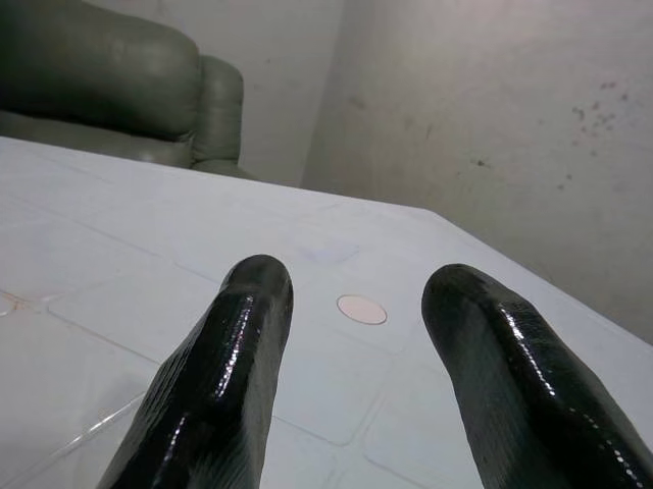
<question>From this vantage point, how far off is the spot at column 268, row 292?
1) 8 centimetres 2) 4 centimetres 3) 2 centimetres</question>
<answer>1</answer>
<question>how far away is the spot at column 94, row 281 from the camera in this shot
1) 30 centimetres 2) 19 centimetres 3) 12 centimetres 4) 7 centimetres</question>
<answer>1</answer>
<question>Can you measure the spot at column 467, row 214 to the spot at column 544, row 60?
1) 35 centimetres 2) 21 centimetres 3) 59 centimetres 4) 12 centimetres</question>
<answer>1</answer>
